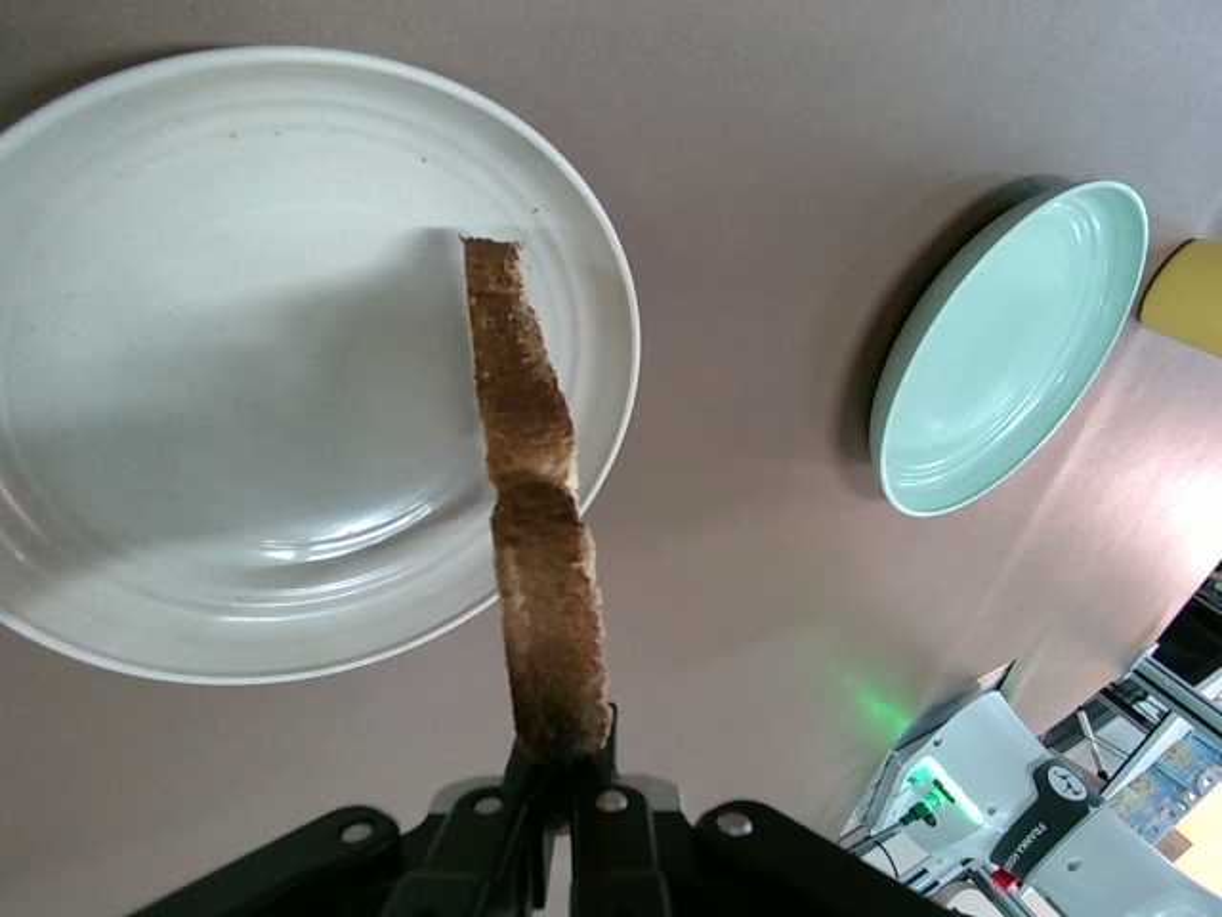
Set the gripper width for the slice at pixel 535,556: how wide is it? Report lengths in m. 0.015
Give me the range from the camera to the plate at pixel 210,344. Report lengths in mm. 194
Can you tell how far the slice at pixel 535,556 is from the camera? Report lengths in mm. 126
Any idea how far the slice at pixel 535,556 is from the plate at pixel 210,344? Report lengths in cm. 12.5
